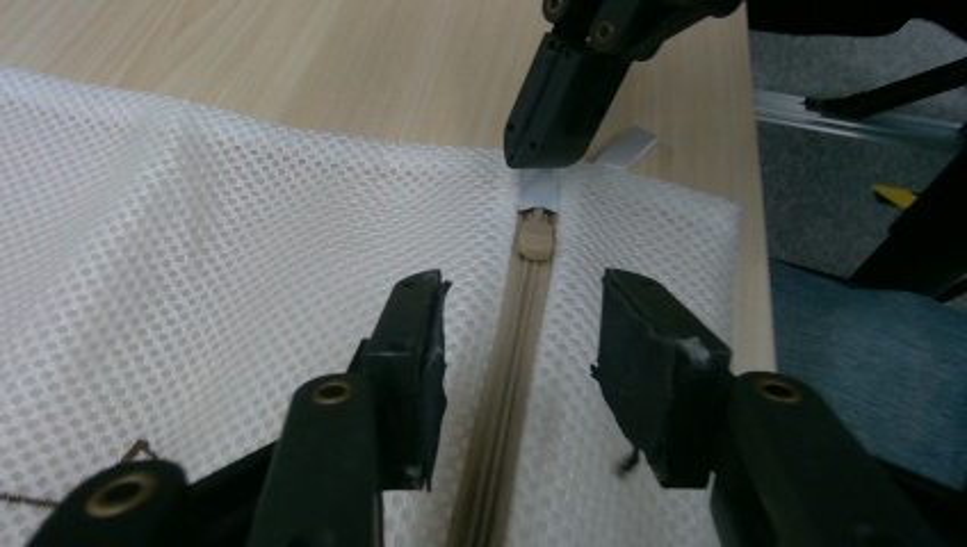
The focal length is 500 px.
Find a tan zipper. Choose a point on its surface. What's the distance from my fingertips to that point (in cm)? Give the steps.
Where the fingertips would meet: pixel (525, 306), depth ≈ 11.4 cm
Tan zipper: pixel (477, 525), depth ≈ 12.7 cm
Forward = object depth - fingertip depth = 12.7 - 11.4 = 1.3 cm
Right of the fingertips ≈ -1.1 cm
Down from the fingertips ≈ 5.7 cm
Straight-line distance = √(forward² + right² + down²) = √(1.3² + (-1.1)² + 5.7²) = 5.9 cm
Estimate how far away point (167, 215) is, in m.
0.165
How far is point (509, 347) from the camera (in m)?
0.148
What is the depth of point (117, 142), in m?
0.180
